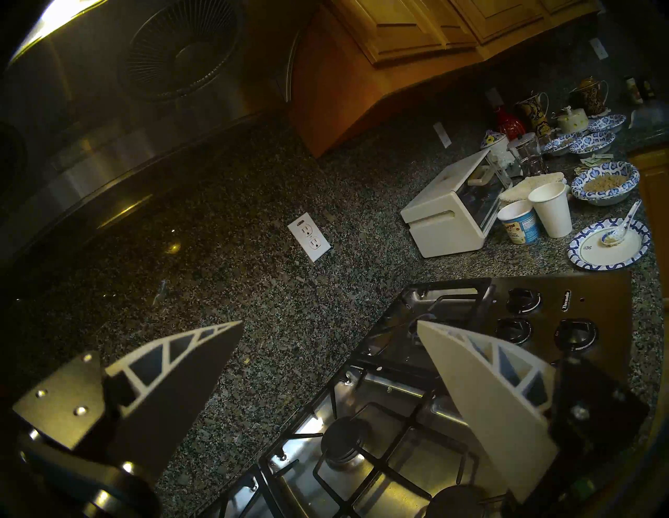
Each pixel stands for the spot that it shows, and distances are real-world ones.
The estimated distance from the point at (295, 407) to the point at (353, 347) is 20.8 centimetres.
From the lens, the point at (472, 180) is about 68.7 centimetres away.
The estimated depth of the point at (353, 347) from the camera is 67.0 centimetres.
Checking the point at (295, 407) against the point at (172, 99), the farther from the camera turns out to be the point at (295, 407).
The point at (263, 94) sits 55.6 centimetres from the camera.
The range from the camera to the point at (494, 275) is 56.3 centimetres.
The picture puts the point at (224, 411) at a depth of 49.4 centimetres.
